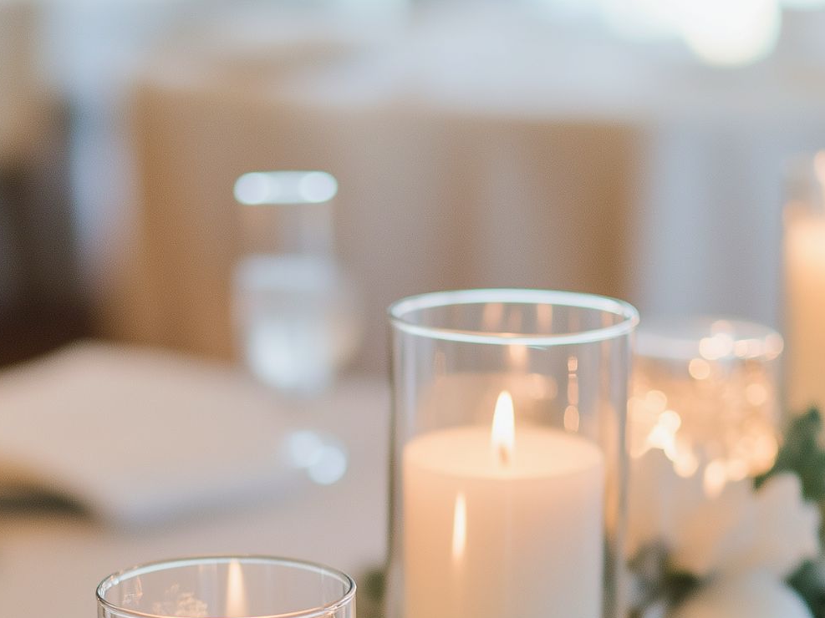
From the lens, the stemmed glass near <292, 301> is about 140.4 centimetres away.
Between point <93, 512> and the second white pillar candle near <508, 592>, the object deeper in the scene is point <93, 512>.
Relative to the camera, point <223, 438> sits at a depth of 133.8 centimetres.
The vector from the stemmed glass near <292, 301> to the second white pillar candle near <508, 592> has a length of 56.7 centimetres.
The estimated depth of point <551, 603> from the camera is 88.1 centimetres.
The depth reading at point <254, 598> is 81.6 centimetres.
